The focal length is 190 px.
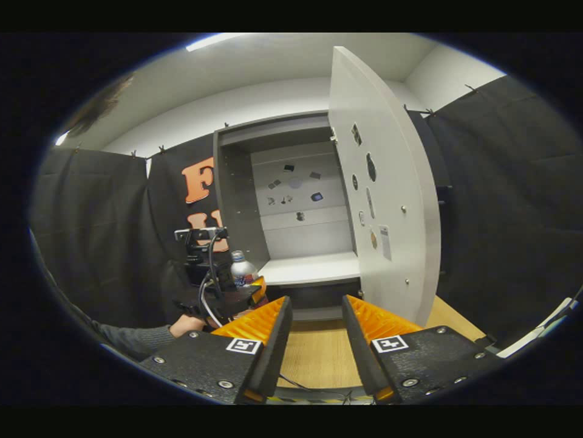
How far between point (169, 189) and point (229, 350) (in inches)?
48.29

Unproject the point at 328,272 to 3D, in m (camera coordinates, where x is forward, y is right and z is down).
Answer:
(0.613, 0.126, 0.213)

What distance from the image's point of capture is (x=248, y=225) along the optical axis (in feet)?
2.408

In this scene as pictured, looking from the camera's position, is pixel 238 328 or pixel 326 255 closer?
pixel 238 328

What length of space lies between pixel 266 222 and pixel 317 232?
257 millimetres

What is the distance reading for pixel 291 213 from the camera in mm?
888

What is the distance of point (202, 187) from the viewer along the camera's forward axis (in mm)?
1073

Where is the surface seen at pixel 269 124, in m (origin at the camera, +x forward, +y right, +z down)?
(0.521, -0.083, -0.353)

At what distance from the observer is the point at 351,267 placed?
613 millimetres

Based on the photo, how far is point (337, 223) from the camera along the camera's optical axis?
2.865 feet

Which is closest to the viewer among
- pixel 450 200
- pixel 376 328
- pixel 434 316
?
pixel 376 328

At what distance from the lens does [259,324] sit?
3.93 inches

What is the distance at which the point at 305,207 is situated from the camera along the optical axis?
0.880 metres

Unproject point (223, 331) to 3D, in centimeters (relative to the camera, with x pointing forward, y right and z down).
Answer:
(8.5, -4.5, 7.6)

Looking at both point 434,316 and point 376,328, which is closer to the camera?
point 376,328

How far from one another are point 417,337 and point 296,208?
0.840 m

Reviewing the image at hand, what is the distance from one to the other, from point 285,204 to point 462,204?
108.6cm

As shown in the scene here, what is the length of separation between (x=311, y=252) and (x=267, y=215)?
0.298 m

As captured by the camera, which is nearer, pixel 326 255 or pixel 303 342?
pixel 303 342

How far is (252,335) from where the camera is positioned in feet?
0.277

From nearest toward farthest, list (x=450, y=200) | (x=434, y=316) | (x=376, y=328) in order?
(x=376, y=328)
(x=434, y=316)
(x=450, y=200)

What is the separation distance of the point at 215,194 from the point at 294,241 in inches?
24.43

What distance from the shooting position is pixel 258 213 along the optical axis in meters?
0.874
